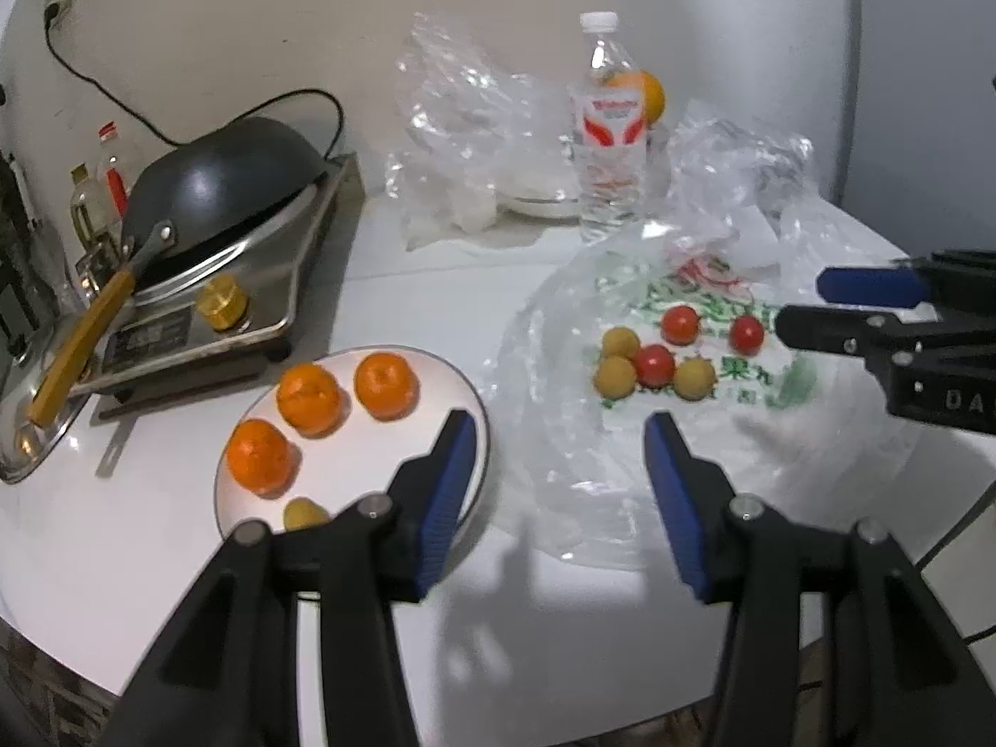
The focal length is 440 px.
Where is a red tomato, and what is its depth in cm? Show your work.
Pixel: (653, 363)
Edges: (648, 345), (662, 387)
Span in pixels = √((662 - 648)² + (387 - 345)²) = 44 px
True span ≈ 2.8 cm
Distance = focal length × true span / span in pixels = 440 × 2.8 / 44 = 28.0 cm
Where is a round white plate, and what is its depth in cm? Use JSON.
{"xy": [351, 463], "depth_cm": 23.5}
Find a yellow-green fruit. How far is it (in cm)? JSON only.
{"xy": [613, 379], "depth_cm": 26.6}
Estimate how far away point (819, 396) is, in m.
0.25
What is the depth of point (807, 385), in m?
0.26
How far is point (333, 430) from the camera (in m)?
0.26
